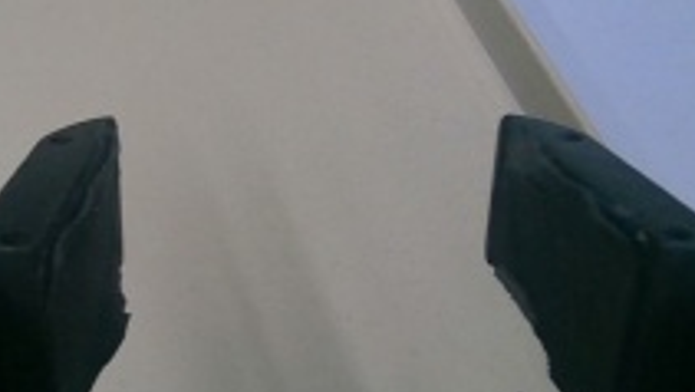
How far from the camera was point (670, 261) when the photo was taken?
0.243 ft

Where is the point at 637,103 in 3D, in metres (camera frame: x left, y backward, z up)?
(-0.081, -0.216, 0.027)

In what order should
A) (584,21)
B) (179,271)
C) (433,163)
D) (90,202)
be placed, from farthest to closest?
(584,21) > (433,163) > (179,271) > (90,202)

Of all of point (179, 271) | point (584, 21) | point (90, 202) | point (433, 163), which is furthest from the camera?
point (584, 21)

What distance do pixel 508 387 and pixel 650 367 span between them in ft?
0.332

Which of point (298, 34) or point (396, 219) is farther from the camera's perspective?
point (298, 34)

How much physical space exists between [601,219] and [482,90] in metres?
0.131

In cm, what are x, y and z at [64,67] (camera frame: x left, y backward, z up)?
(8.2, -19.6, 3.7)

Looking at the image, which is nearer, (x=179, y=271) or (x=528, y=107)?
(x=179, y=271)

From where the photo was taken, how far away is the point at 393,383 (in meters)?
0.173

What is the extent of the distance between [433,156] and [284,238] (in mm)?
47

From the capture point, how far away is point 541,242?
0.304ft

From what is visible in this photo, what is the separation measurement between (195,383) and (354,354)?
3.8 centimetres

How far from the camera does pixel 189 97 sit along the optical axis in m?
0.197

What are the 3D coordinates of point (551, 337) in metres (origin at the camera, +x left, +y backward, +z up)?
(-0.024, -0.092, -0.017)

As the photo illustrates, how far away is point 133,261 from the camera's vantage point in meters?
0.177

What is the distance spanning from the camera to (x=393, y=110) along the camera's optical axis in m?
0.203

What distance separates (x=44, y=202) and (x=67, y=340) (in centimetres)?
1.4

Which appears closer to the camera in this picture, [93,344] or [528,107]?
[93,344]

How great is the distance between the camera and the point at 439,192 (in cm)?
19.4

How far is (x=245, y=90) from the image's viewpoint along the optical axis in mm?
200

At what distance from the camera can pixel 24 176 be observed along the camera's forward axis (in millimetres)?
78

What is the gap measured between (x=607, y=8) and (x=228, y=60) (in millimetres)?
118
